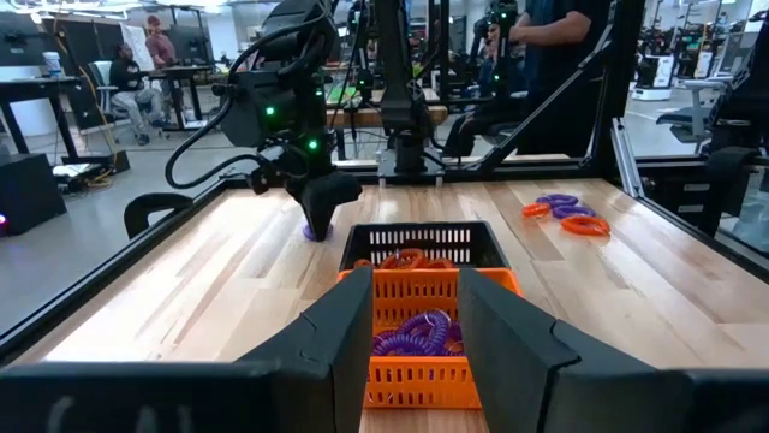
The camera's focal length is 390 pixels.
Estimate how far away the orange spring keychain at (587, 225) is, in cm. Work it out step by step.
Physical size ≈ 6.2 cm
Endpoints: (562, 225), (608, 225)
Apparent size = 608 − 562 = 46 px
Distance from the camera = focal length × physical size ÷ apparent size = 390 × 6.2 ÷ 46 = 52.6 cm
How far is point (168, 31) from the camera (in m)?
4.02
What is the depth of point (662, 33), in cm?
368.2
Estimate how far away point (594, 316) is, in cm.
36.7
